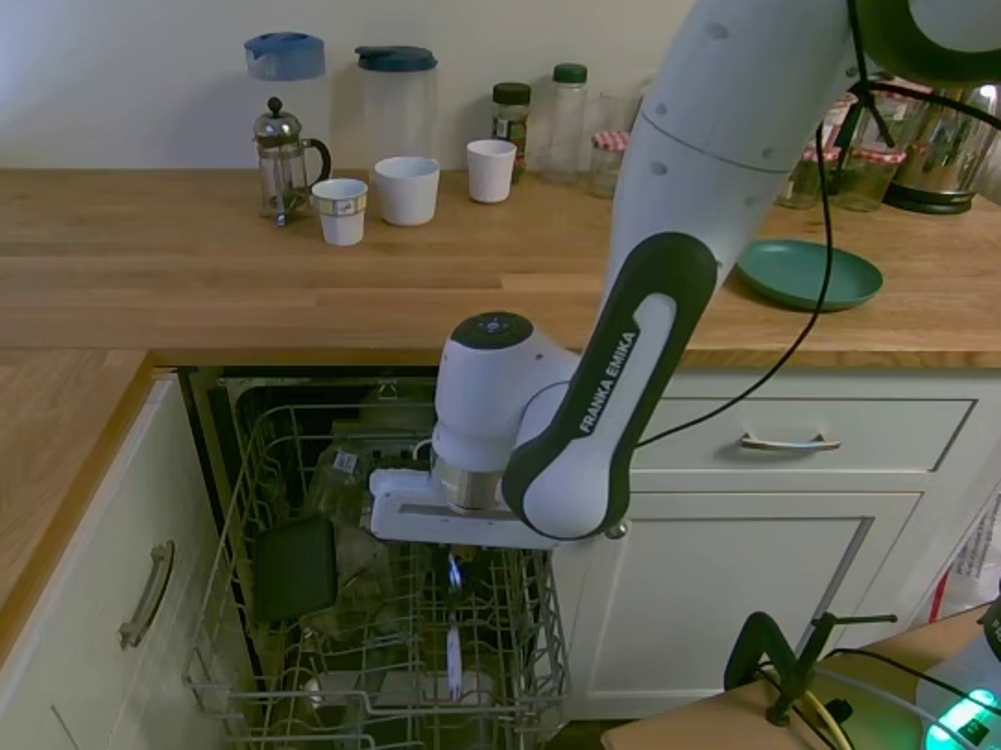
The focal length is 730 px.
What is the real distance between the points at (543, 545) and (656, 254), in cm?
36.5
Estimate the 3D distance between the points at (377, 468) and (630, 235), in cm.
34.4
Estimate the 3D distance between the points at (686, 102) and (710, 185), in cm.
5.4
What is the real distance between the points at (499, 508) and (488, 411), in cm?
14.0
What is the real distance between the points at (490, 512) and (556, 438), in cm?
20.6
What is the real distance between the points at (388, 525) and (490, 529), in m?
0.104
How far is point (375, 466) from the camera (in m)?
0.733
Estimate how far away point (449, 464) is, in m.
0.680
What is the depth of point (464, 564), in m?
0.791
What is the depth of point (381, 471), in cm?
73.2
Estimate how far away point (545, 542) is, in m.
0.752
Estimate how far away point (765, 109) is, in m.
0.447
